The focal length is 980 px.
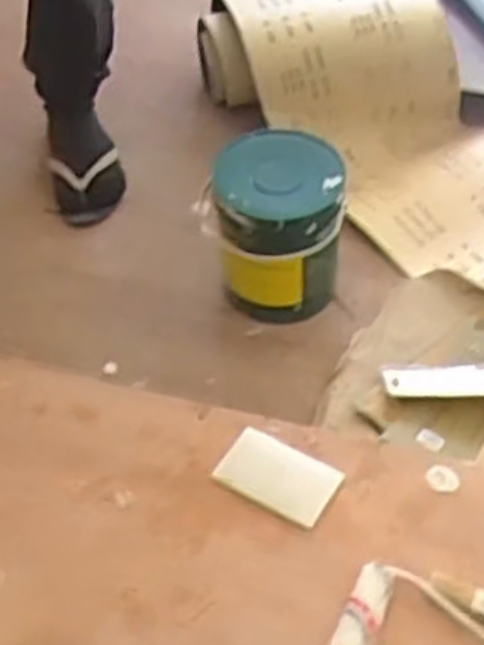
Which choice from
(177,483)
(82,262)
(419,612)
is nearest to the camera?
(419,612)

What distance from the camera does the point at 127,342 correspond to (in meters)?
1.423

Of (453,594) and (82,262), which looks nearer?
(453,594)

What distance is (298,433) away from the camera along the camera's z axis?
3.353ft

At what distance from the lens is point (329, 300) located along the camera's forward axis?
4.499 feet

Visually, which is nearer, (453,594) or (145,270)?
(453,594)

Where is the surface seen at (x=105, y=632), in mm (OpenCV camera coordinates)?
(-123, 281, 892)

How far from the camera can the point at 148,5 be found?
69.05 inches

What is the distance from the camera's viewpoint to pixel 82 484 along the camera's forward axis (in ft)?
3.266

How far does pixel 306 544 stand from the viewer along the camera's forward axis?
94.4cm

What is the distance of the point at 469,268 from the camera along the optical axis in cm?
141.5

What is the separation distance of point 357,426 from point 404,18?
2.169ft

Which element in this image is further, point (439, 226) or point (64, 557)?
point (439, 226)

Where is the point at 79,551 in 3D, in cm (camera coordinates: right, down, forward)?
(-15.4, 22.0, 94.7)

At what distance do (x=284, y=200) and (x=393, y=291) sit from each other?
25.5 centimetres

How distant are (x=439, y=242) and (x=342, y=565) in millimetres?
644

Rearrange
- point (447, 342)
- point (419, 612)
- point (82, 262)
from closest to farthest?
1. point (419, 612)
2. point (447, 342)
3. point (82, 262)

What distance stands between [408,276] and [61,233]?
534 mm

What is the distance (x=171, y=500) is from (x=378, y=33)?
84.6 centimetres

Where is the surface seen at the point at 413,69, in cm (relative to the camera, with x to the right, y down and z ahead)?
(27.1, -40.0, 153.8)

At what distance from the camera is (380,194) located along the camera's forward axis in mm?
1470

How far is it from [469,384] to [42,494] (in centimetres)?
56.0

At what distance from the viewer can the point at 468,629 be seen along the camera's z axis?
0.867 meters
